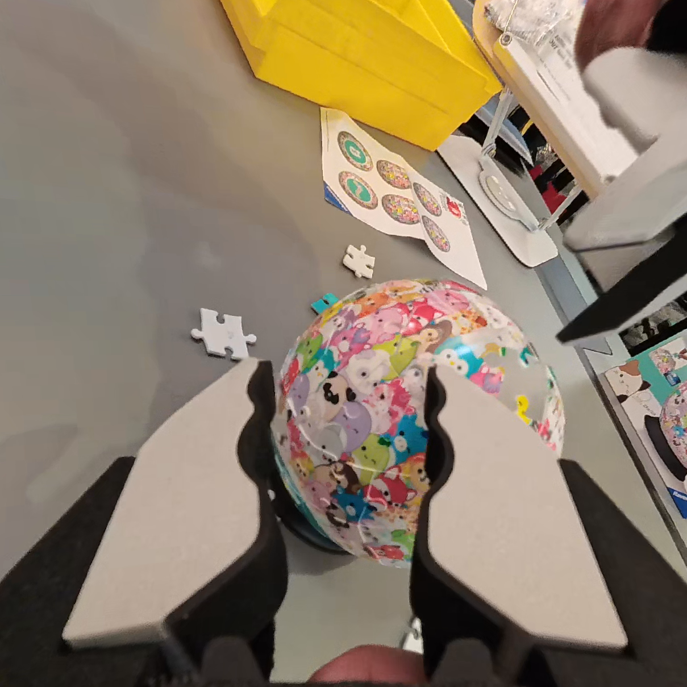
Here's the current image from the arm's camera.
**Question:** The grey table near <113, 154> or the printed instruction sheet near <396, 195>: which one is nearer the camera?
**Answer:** grey table

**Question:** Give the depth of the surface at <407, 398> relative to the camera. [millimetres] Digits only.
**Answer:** 149

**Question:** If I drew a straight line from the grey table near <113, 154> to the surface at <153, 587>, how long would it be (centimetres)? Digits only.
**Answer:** 29.8

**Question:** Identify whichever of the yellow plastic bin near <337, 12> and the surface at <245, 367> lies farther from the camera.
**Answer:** yellow plastic bin near <337, 12>

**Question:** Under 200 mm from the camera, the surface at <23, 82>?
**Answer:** no

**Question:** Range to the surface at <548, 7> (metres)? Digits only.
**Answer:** 0.524

